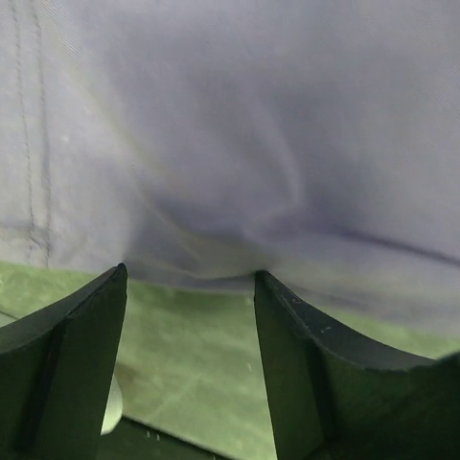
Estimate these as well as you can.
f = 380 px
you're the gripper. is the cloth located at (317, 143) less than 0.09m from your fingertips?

yes

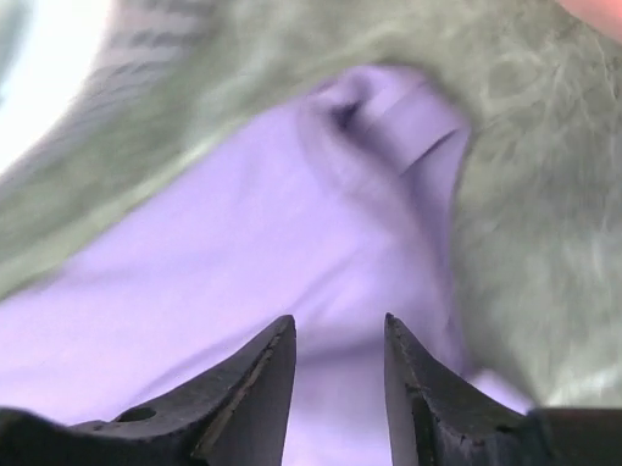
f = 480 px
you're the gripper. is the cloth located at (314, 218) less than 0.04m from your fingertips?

no

